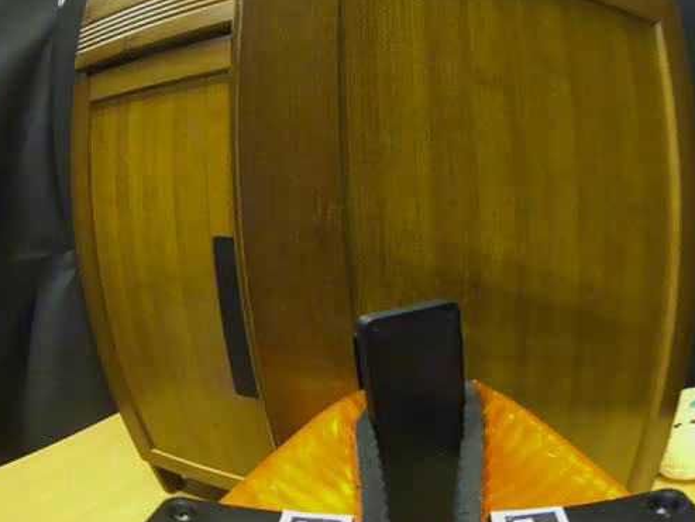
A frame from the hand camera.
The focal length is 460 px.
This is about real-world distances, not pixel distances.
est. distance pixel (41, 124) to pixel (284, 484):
97.7 centimeters
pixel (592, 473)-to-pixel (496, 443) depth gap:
2.1 centimeters
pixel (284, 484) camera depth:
9.9 centimeters
